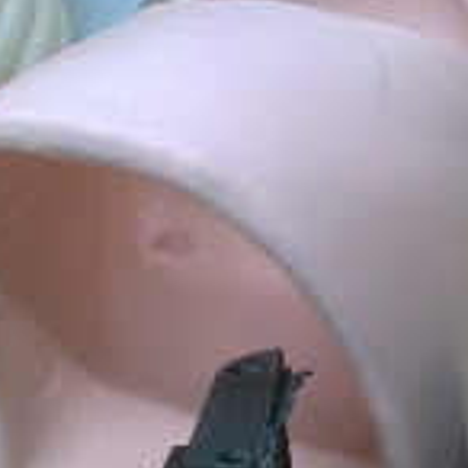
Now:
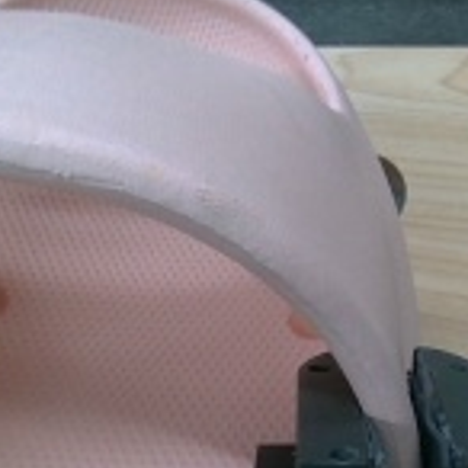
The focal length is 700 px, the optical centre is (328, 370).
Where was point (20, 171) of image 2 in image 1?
moved
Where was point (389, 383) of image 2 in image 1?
moved
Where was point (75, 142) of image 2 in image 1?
moved
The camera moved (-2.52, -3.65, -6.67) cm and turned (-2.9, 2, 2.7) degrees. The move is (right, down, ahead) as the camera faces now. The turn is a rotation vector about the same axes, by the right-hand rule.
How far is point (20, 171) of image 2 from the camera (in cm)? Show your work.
Same point in image 1: it moved, so can't triangulate
Depth ≈ 7.5 cm
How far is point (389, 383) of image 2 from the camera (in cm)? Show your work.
Same point in image 1: it moved, so can't triangulate
Depth ≈ 8.7 cm
